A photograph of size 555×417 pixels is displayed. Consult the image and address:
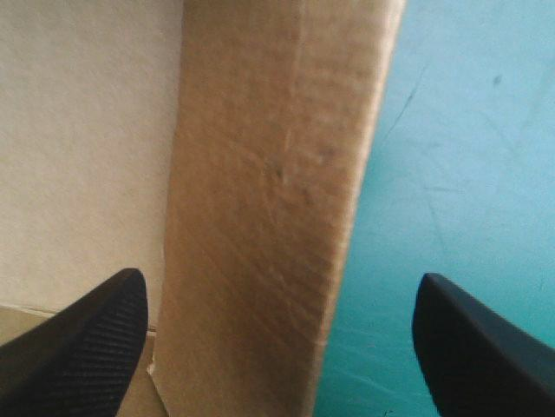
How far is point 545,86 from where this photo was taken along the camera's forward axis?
188 mm

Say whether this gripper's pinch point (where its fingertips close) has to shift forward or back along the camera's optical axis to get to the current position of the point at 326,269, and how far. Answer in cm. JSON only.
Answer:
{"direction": "back", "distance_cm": 2.8}

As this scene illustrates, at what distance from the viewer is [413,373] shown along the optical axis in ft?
0.74

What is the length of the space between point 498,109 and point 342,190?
5.42 inches

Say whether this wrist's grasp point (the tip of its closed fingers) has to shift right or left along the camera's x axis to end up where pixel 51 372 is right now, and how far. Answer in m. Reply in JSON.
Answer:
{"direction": "left", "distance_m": 0.040}

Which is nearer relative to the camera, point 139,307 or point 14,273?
point 139,307

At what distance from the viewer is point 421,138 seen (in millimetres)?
197

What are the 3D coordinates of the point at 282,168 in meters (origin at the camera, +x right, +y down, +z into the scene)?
(0.001, -0.005, 0.104)

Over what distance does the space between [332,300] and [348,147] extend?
0.113 feet

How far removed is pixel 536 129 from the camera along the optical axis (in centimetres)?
19.3

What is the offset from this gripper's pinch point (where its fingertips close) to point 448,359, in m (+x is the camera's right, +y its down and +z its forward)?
(0.039, 0.008, -0.021)

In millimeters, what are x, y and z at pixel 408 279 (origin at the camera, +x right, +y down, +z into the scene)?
(65, 45, 213)

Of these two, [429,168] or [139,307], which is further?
[429,168]

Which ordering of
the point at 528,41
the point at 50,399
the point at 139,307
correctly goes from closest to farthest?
the point at 50,399
the point at 139,307
the point at 528,41

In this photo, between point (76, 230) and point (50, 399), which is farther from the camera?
point (76, 230)

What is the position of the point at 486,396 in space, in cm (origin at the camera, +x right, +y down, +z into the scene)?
(4.1, 4.1, 8.5)

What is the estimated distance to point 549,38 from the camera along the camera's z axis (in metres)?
0.18

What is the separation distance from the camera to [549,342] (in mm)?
217

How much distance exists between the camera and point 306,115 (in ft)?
0.32

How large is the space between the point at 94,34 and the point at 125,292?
0.429 ft

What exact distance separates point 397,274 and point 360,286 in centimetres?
1.9

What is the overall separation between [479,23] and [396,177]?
2.91 inches

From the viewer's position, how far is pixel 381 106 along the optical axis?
0.20m

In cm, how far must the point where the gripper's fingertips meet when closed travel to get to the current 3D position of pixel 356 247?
9.6

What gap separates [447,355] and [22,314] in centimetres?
20.9

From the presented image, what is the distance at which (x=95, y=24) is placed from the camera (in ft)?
0.61

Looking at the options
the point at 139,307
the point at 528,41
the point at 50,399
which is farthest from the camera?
the point at 528,41
